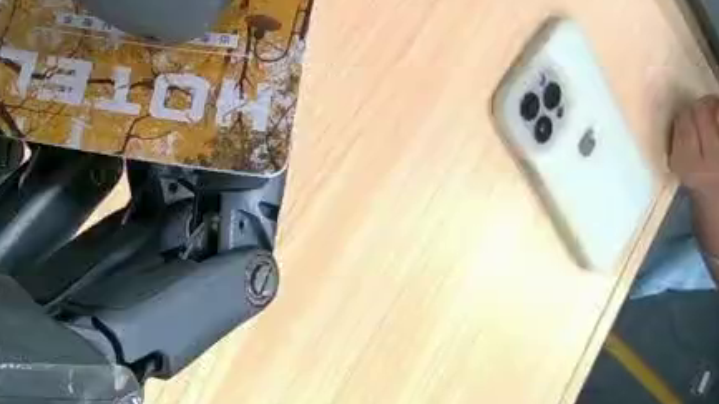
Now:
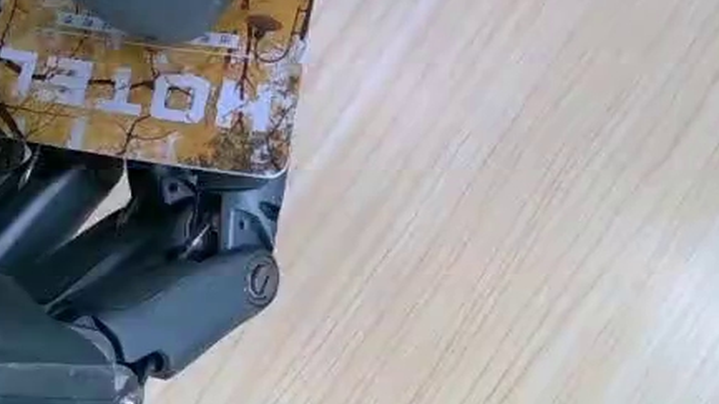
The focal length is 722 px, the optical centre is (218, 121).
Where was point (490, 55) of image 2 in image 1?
out of view
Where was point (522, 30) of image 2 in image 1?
out of view
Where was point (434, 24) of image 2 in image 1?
out of view
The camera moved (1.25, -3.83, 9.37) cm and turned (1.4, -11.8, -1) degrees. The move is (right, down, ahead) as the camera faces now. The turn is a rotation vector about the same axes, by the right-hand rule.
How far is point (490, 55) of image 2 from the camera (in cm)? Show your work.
Match in image 1: out of view, so can't triangulate
Depth by eye ≈ 22.8 cm
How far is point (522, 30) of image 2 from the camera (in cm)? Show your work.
Match in image 1: out of view, so can't triangulate
Depth by eye ≈ 23.1 cm
